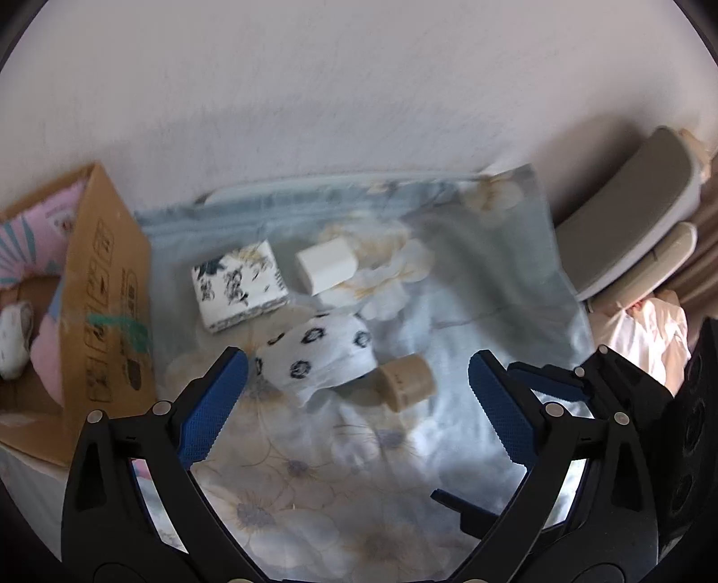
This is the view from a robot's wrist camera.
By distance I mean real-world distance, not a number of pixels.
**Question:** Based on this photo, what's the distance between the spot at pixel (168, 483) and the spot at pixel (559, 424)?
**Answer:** 10.5 centimetres.

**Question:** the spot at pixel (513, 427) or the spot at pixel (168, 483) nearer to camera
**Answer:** The spot at pixel (168, 483).

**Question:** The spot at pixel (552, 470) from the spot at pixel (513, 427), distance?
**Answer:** 2.1 centimetres.

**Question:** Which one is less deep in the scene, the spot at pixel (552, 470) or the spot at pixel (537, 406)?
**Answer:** The spot at pixel (552, 470).

